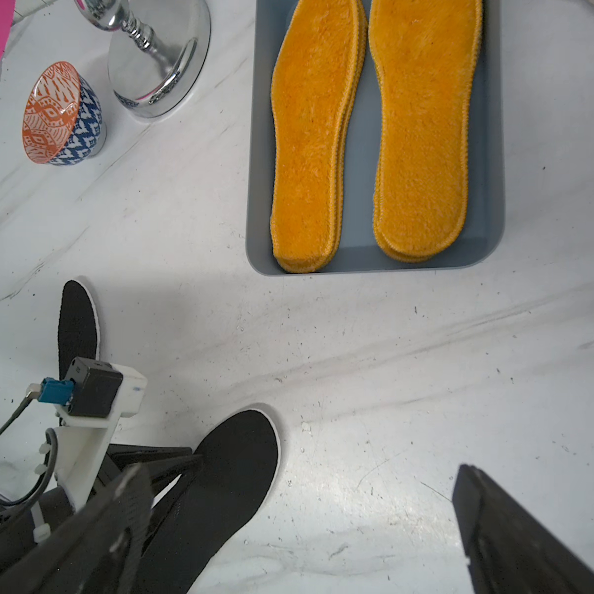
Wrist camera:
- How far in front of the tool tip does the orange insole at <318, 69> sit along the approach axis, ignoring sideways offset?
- 10.7 in
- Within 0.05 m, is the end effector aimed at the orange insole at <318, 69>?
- no
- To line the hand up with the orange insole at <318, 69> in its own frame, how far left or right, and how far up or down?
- right: 0.4 in; up: 4.9 in
